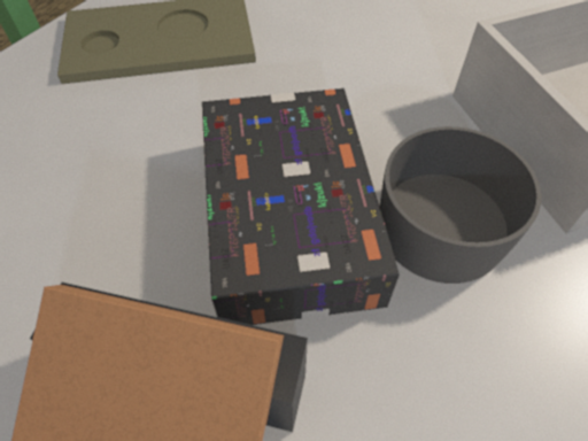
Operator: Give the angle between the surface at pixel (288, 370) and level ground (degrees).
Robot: 0°
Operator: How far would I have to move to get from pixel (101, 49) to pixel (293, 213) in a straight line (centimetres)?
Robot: 27.9 cm
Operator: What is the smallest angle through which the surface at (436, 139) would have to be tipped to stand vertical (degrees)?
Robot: 2°
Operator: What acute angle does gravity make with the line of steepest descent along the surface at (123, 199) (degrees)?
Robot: 90°
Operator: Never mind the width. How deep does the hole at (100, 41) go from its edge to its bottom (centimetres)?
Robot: 0.6 cm
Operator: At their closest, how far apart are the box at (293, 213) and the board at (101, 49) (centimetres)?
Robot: 9.3 cm
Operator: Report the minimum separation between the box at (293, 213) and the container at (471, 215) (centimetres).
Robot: 0.5 cm
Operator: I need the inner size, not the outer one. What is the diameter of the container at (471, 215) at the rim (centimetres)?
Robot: 8.9 cm
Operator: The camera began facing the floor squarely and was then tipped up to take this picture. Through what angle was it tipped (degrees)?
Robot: 35°
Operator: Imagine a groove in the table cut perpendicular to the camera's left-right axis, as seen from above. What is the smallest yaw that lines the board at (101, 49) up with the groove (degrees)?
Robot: 80°
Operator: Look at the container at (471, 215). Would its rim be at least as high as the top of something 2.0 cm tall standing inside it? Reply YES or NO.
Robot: YES
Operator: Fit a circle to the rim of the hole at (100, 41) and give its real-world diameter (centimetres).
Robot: 3.5 cm
